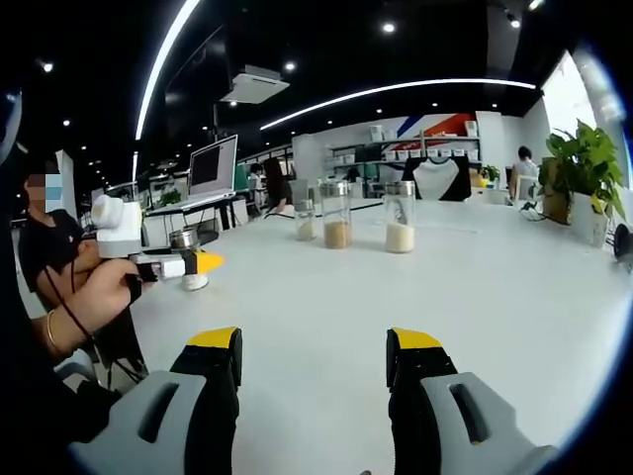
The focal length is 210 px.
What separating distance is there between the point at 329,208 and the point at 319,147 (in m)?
6.26

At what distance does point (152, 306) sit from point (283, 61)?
341.1cm

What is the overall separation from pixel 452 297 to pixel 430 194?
103.2 centimetres

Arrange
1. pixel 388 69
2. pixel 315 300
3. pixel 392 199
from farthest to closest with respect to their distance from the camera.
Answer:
pixel 388 69 → pixel 392 199 → pixel 315 300

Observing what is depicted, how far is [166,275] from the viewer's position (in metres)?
0.20

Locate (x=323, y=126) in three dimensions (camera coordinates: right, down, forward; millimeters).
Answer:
(300, -3299, 5604)

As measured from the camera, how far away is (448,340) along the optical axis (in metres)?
0.14

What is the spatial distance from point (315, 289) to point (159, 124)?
193.07 inches

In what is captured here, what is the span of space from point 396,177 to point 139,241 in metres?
5.15

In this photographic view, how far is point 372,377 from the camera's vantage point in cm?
12.1

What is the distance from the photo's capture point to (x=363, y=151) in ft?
12.09

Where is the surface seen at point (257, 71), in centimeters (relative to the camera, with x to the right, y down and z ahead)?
(-80.2, -236.0, 221.4)

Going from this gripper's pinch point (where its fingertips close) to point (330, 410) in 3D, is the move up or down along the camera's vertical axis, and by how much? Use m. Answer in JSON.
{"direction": "down", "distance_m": 0.054}

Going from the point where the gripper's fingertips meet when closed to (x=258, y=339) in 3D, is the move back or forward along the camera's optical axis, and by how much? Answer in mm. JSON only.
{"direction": "forward", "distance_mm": 45}

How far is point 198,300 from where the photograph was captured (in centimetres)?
24.5

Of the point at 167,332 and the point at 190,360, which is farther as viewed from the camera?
the point at 167,332

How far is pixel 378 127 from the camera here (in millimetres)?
4587

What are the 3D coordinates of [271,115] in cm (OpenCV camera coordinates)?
(-102.7, -295.4, 438.8)

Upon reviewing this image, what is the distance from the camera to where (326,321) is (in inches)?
7.65

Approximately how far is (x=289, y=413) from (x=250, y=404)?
28mm

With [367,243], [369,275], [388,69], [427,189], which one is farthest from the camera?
[388,69]

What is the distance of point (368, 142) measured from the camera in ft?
16.33

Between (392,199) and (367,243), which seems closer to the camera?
(392,199)

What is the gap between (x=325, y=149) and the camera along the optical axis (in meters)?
5.91

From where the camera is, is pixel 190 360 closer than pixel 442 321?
Yes

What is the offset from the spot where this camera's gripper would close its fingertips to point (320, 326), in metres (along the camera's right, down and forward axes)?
(-0.004, 0.030, 0.061)

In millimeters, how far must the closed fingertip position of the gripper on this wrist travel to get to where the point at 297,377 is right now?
53
